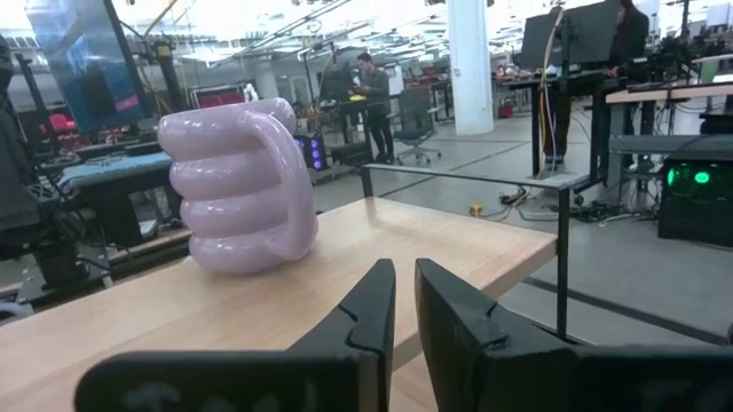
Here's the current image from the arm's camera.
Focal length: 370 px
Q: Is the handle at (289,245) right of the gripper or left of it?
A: left
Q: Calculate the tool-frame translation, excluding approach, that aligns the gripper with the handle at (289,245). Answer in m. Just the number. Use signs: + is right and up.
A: [-0.054, -0.036]
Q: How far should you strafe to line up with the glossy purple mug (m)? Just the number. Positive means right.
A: -0.086
